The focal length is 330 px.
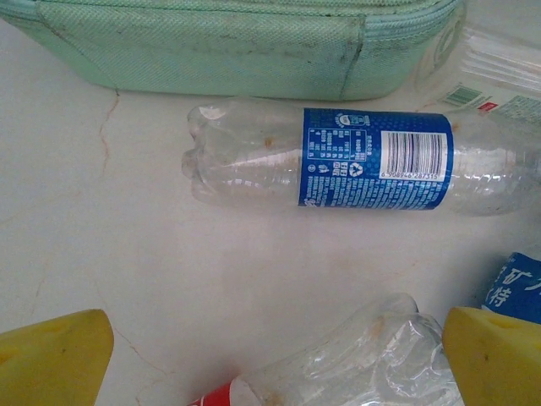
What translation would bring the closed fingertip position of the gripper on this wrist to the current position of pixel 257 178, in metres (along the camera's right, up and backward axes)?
(-0.009, 0.048, -0.080)

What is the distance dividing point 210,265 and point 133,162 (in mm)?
91

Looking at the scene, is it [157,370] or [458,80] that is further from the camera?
[157,370]

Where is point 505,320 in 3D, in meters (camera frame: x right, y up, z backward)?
(0.058, -0.029, -0.081)

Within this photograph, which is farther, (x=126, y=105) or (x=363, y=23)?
(x=126, y=105)

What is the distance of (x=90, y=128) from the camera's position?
0.784 ft

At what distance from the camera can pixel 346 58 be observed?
17.0 centimetres

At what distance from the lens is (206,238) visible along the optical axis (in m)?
0.228

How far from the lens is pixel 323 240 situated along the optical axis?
224 millimetres

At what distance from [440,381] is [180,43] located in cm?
21.2

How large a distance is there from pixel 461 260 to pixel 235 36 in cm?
19.4

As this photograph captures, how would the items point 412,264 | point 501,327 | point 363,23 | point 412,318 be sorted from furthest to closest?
point 412,264 > point 412,318 > point 363,23 > point 501,327

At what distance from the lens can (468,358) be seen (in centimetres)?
8.3

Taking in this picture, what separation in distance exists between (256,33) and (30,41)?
0.202 meters

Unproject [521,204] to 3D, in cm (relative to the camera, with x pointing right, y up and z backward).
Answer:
(13.6, -0.1, -17.9)

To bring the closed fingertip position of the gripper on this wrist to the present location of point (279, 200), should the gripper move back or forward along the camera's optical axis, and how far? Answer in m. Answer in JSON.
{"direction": "forward", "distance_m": 0.090}

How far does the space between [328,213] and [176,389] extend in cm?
15.6

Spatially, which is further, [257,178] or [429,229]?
[429,229]

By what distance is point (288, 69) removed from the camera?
0.186 metres

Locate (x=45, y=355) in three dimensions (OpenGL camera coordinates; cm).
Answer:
(-4.8, -3.2, -7.0)

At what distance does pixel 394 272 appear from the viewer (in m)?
0.220

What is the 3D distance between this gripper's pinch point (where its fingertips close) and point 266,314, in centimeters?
13.4

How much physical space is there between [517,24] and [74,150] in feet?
1.052

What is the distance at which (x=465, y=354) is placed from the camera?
3.30 inches

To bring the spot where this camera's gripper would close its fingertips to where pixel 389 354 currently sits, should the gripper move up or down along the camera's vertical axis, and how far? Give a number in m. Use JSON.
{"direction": "down", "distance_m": 0.041}

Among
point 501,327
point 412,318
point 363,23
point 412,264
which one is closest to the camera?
point 501,327

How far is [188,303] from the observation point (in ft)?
0.738
